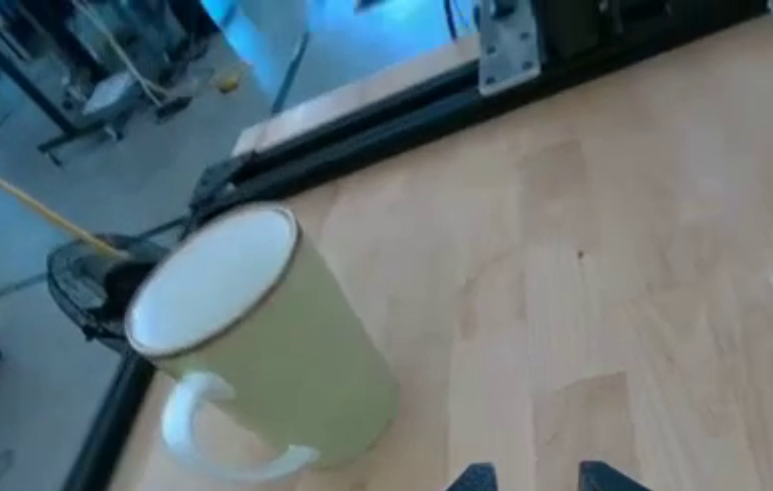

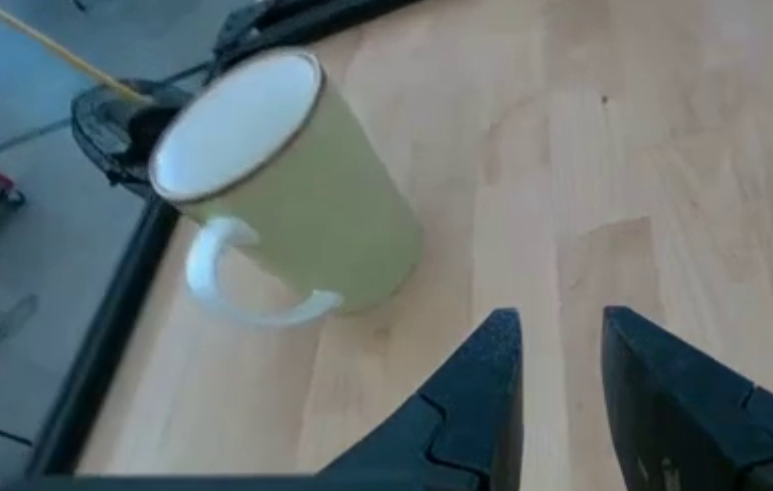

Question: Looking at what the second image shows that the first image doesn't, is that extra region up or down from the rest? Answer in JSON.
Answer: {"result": "down"}

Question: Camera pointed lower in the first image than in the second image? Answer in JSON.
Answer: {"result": "no"}

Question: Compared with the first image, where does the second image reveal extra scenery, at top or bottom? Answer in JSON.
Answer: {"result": "bottom"}

